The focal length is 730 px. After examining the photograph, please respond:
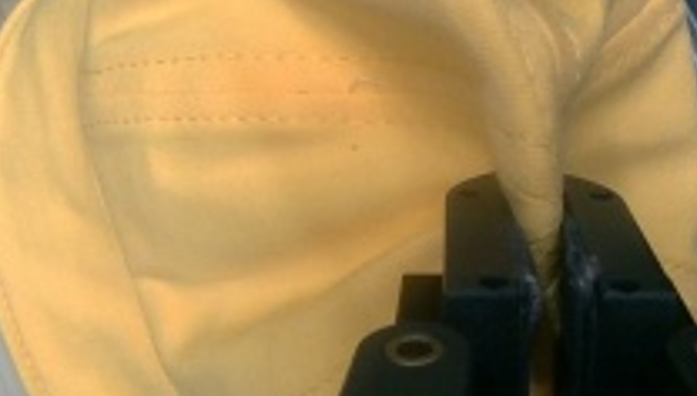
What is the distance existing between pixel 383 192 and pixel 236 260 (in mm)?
33

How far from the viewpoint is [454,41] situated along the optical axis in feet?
0.319

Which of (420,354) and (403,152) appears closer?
(420,354)

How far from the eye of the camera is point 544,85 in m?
0.092

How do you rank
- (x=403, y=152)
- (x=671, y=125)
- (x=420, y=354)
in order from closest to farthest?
(x=420, y=354)
(x=403, y=152)
(x=671, y=125)

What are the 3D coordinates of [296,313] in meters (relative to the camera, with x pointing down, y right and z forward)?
(0.022, -0.009, 0.139)

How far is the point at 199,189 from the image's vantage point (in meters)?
0.139

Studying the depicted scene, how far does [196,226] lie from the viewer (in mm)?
143

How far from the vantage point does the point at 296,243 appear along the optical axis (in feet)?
0.452

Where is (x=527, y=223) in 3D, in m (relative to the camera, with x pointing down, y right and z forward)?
(0.003, 0.025, 0.097)

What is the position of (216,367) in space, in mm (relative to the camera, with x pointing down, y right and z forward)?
(33, -25, 148)

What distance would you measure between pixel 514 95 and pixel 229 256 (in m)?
0.072

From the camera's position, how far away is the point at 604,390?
77 millimetres

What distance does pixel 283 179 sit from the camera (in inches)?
5.25

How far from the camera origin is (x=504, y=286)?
0.258 ft

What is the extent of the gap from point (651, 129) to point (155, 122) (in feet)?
0.328

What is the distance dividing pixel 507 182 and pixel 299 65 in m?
0.047

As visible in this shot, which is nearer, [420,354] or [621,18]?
[420,354]

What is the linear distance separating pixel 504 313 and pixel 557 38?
0.044 meters

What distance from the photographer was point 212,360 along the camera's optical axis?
0.488 feet

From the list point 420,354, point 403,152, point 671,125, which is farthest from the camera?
point 671,125
